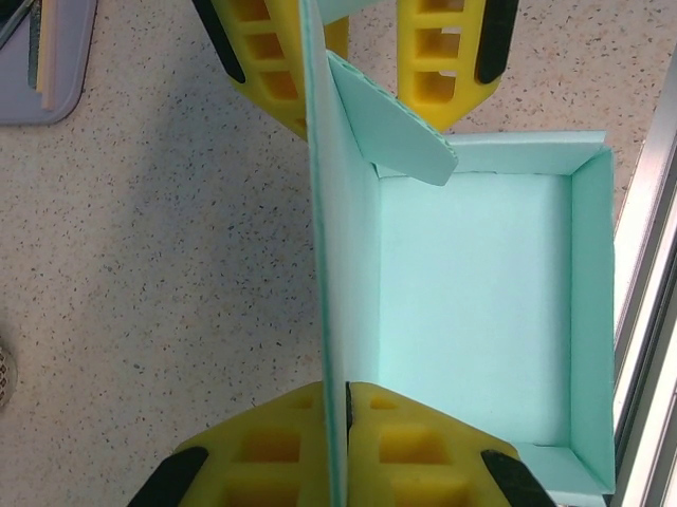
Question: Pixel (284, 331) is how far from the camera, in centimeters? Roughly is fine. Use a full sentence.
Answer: The estimated depth of pixel (284, 331) from the camera is 30 cm.

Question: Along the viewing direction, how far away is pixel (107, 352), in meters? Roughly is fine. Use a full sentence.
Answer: From where the picture was taken, pixel (107, 352) is about 0.34 m away.

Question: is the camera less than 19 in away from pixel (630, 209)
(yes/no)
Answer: yes

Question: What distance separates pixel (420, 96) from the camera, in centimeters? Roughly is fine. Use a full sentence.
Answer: From where the picture was taken, pixel (420, 96) is about 11 cm away.

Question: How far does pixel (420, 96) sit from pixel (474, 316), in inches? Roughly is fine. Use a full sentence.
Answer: The distance separating pixel (474, 316) and pixel (420, 96) is roughly 5 in.

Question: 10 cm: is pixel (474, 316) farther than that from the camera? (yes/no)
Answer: yes

